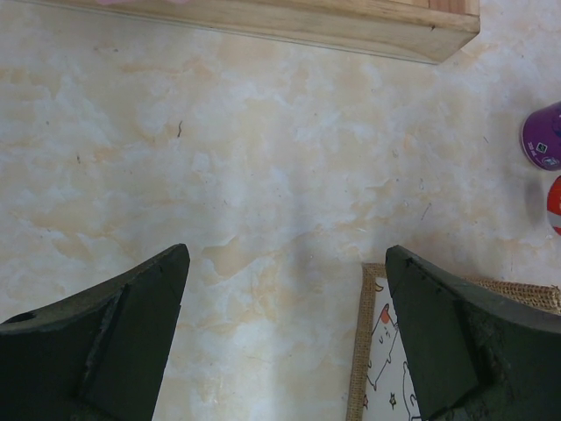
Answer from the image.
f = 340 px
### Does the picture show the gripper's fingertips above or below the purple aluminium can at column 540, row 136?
below

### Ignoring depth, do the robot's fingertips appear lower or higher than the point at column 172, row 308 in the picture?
higher

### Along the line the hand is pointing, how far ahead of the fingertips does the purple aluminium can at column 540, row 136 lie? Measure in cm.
~19.1cm

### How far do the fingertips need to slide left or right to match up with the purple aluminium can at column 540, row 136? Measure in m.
right: 0.248m

